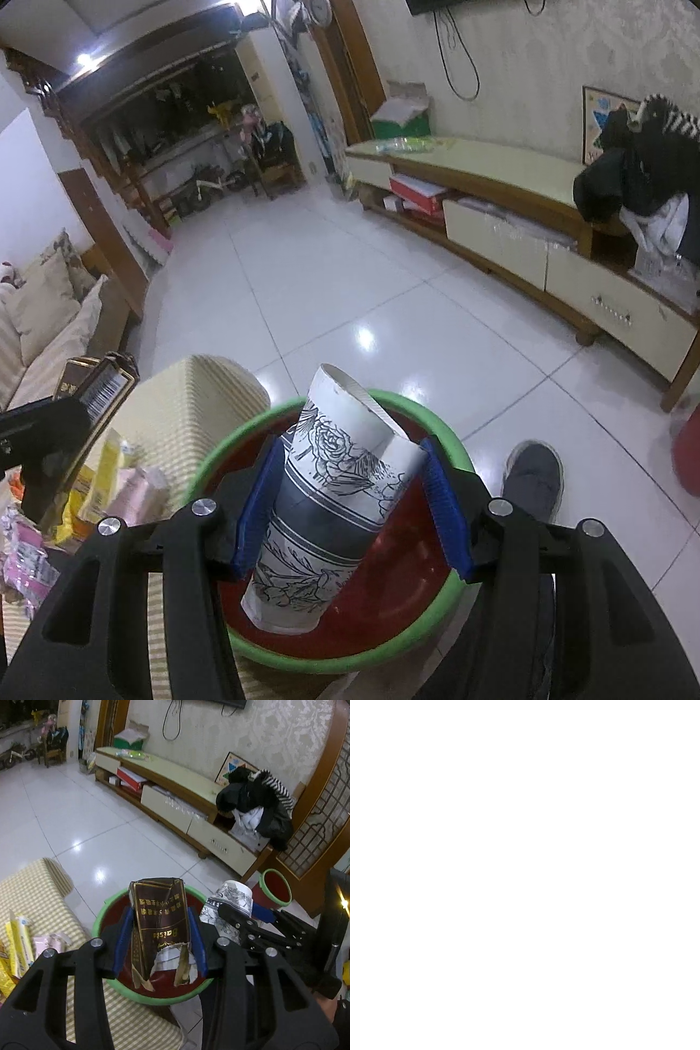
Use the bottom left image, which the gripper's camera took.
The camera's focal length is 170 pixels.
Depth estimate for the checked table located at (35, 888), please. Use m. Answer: The camera is 0.268 metres from the checked table located at (35, 888).
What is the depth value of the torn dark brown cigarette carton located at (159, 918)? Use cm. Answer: Estimated at 12.1 centimetres.
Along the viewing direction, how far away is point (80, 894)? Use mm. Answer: 749 millimetres.
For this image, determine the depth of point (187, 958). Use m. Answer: Its depth is about 0.108 metres.
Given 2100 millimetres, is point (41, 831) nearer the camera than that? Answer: yes
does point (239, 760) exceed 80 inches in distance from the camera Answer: no
